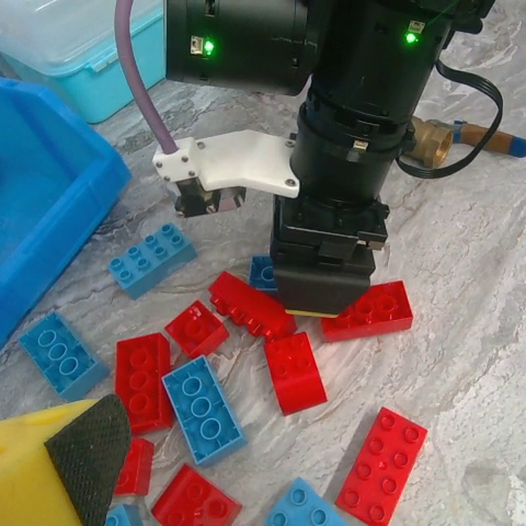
(1) Looking from the camera, should the label 'the brass fitting is on the left of the blue brick at column 72, row 369' be rejected?
Solution: yes
(2) Drag the brass fitting horizontally toward the nearest side edge of the frame. Which of its sides is at the back, left or right?
Solution: left
(3) Is the horizontal gap from the blue tray at column 60, row 175 to the right edge bigger than half the image width?
Solution: yes
